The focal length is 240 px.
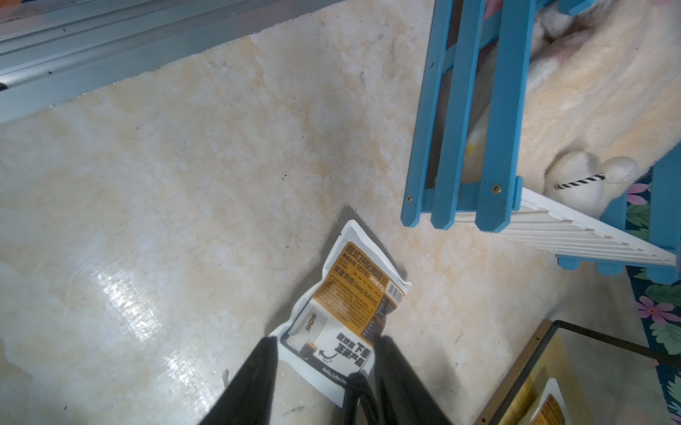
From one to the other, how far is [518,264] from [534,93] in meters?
0.234

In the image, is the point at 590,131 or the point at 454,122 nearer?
the point at 454,122

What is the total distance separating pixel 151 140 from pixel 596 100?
0.327m

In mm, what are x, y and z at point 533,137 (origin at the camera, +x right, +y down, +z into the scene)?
(145, -51, 169)

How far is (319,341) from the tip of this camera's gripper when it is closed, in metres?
0.108

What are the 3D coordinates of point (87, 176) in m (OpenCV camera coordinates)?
(-0.154, -0.023, 0.152)

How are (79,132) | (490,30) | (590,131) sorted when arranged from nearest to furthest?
(79,132) < (490,30) < (590,131)

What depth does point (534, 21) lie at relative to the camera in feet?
0.531

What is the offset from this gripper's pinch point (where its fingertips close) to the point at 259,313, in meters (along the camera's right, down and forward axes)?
(-0.055, 0.023, 0.093)

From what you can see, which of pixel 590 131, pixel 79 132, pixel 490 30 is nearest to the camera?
pixel 79 132

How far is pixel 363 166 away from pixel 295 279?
115mm

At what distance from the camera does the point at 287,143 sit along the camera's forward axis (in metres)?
0.202

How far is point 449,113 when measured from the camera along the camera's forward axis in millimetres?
210

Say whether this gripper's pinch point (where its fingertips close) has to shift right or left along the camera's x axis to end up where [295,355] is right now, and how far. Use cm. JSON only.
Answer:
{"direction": "left", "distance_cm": 2.6}

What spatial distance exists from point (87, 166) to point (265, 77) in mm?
135

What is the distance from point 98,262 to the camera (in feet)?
0.502

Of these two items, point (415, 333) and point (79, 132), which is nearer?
point (79, 132)

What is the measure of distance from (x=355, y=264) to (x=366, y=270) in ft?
0.043

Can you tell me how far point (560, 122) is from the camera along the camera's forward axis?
168 millimetres

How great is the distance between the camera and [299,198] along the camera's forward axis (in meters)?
0.203

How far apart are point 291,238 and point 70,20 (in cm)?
20.0

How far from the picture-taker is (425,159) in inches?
9.01

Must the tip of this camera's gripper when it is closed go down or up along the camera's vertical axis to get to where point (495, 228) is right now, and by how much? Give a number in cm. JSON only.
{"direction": "up", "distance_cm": 4.2}

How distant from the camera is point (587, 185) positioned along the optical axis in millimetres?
219

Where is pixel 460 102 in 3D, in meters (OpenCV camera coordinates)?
(0.111, -0.088, 0.201)

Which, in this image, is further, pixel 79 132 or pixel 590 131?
pixel 590 131

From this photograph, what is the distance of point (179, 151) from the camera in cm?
17.2
